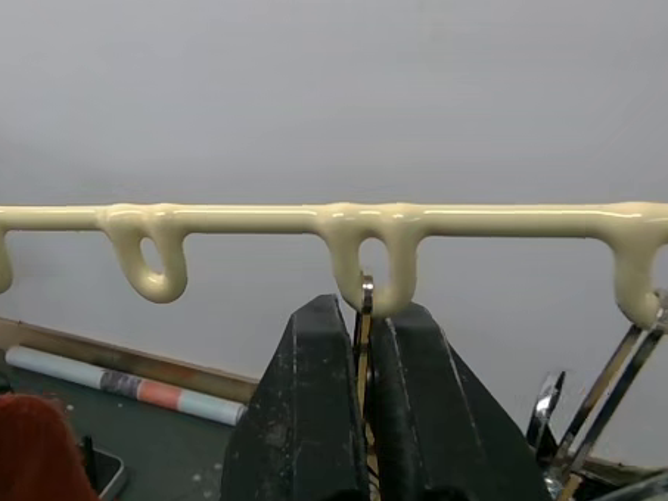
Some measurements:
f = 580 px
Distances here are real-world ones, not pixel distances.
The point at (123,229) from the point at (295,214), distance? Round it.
roughly 1 inch
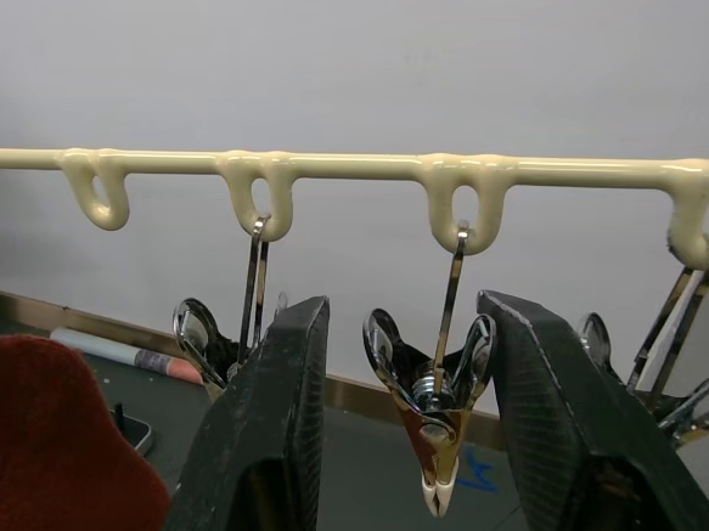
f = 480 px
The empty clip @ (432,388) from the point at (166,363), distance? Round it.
roughly 45 inches
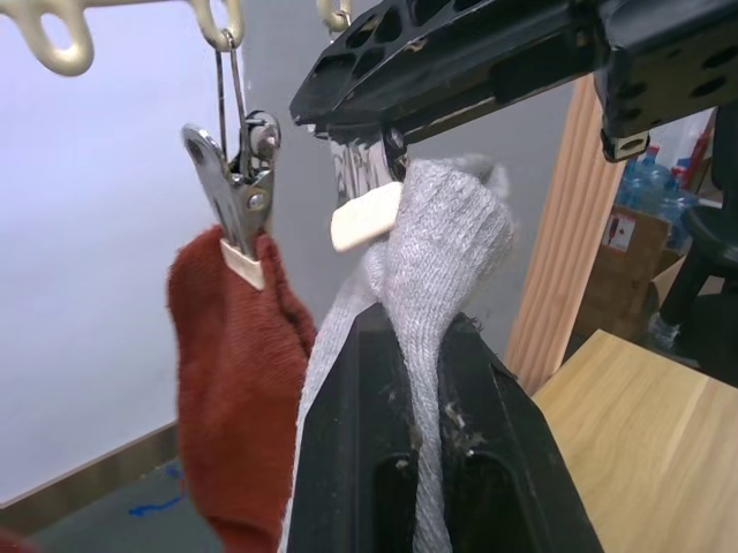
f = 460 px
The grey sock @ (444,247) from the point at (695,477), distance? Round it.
roughly 13 inches
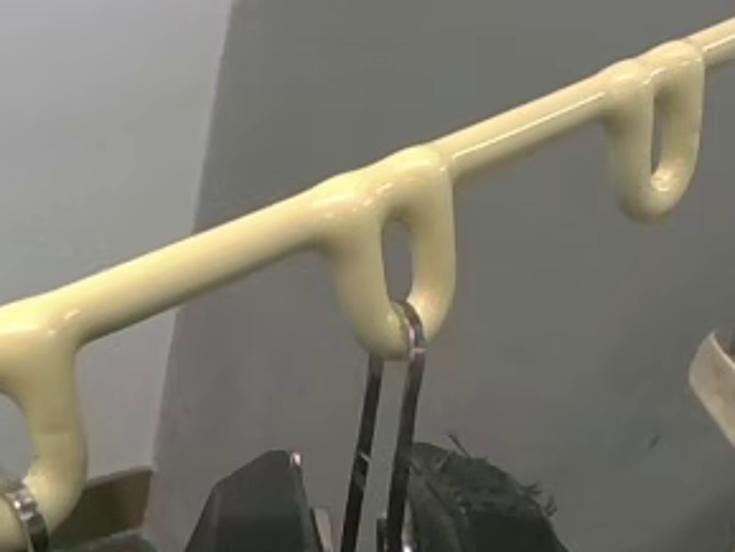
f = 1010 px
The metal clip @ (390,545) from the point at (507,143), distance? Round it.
roughly 2 inches
